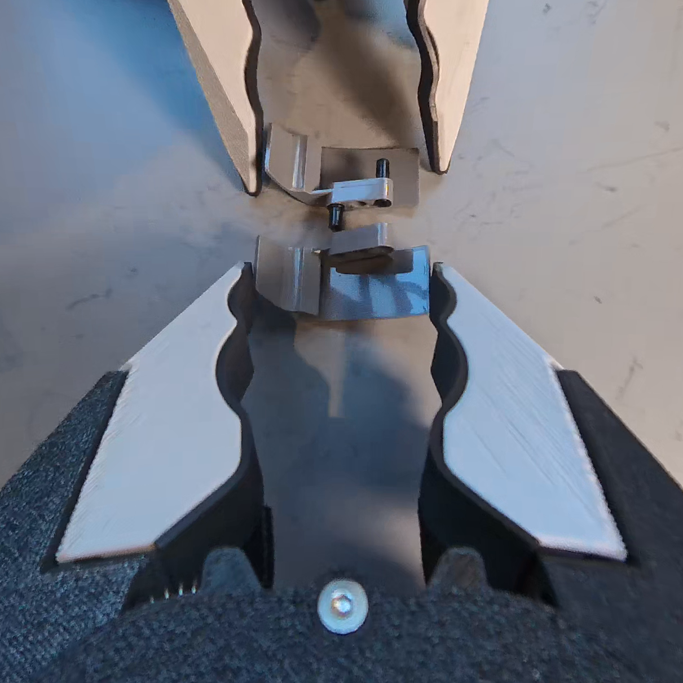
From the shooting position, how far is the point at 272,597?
5.4 cm

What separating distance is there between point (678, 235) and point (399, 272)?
0.348 ft

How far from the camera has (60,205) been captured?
0.535 feet

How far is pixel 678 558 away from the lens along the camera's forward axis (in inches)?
2.43

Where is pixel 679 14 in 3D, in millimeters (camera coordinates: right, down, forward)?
(144, -140, 182)

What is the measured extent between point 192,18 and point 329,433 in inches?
5.12

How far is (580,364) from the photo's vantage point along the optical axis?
6.05 inches

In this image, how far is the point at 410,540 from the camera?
0.143m

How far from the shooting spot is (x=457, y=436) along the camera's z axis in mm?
78

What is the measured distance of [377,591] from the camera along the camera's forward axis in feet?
0.461

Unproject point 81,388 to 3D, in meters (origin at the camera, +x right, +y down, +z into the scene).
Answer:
(-0.085, 0.015, 0.151)

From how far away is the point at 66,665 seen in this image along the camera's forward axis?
0.049 m

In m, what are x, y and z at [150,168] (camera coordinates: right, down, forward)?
(-0.071, -0.065, 0.166)

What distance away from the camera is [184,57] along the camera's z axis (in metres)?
0.176
